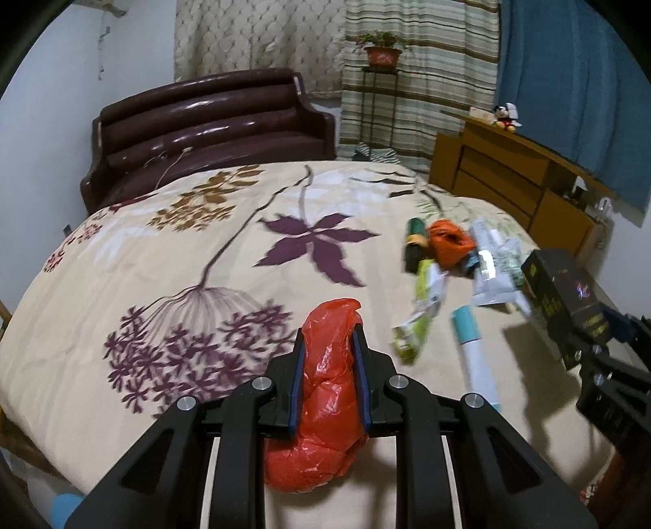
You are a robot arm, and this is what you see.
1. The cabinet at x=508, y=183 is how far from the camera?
Around 111.2 centimeters.
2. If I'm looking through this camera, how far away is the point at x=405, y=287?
Around 20.9 centimeters.
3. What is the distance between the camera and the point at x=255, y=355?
Around 15.4 centimeters.
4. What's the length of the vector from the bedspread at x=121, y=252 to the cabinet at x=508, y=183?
Around 165.0 centimeters.
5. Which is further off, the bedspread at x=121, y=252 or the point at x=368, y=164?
The point at x=368, y=164.
